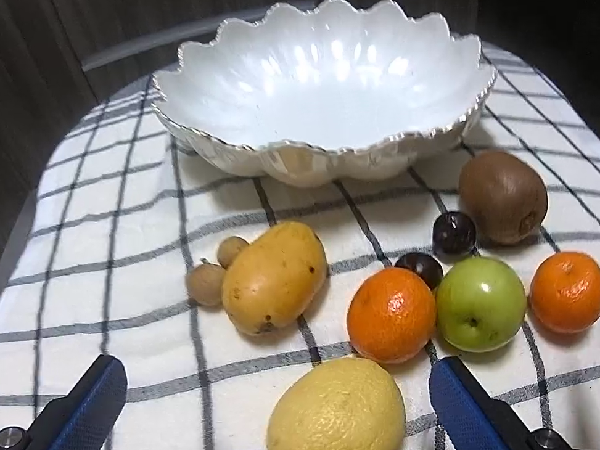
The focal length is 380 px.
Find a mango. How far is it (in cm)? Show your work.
Location: (275, 277)
Endpoints: (229, 317), (320, 243)
Apparent size = sqrt((320 - 229)^2 + (317 - 243)^2) = 117 px
Physical size: about 6.4 cm
Distance from the camera = focal length * physical size / apparent size = 380 * 6.4 / 117 = 20.8 cm
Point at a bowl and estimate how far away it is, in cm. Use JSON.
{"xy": [324, 94], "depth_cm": 34.1}
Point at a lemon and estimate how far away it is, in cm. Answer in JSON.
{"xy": [337, 425], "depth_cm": 12.3}
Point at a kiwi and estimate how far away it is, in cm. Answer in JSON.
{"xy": [502, 193], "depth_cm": 19.1}
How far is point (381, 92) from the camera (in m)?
0.333
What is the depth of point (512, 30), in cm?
59.5
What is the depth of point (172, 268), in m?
0.248
